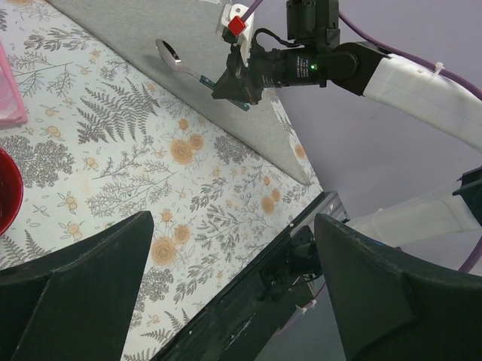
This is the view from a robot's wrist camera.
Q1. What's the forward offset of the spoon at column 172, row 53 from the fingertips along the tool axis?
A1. Still 41.7 centimeters.

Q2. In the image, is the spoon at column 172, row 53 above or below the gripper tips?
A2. The spoon at column 172, row 53 appears above the gripper tips in the image.

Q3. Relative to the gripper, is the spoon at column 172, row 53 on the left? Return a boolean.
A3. true

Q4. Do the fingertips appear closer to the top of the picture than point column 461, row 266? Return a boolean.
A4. True.

